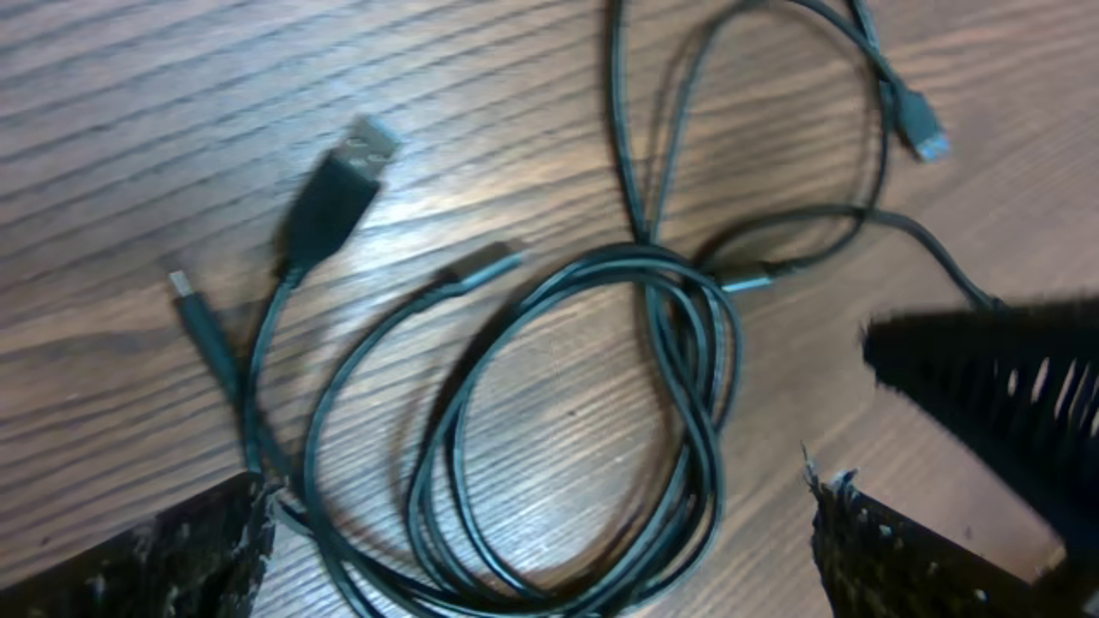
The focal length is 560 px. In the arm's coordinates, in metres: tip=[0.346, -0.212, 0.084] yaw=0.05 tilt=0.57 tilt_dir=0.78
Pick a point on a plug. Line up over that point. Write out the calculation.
Plug: at (340, 189)
Where the gripper would land: (423, 390)
Gap right in the image ≈ -0.026 m
Gap up in the image ≈ 0.059 m
Image right, in the arm's axes = (cos(yaw), sin(yaw)) = (cos(0.05), sin(0.05)) = (0.999, 0.050)
Image up, in the arm's axes = (-sin(yaw), cos(yaw)) = (-0.050, 0.999)
Move = gap right · image right + gap up · image up = -0.026 · (0.999, 0.050) + 0.059 · (-0.050, 0.999) = (-0.029, 0.058) m
Target = tip + move = (0.346, -0.212) + (-0.029, 0.058) = (0.317, -0.154) m
Distance to move = √((-0.029)² + 0.058²) = 0.065 m
Lined up to begin with (within 0.02 m)? 0.065 ≥ 0.02, so no
